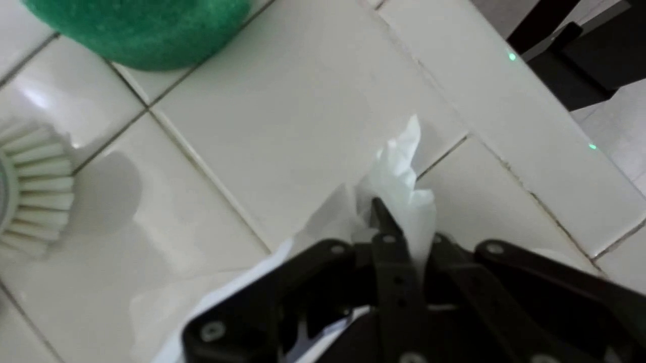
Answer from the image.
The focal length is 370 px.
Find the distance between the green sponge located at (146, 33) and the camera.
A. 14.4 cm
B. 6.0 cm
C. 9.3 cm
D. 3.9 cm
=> A.
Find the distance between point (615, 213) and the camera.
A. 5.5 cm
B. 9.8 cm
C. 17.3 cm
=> C.
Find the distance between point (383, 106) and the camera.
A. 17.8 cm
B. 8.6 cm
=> A.
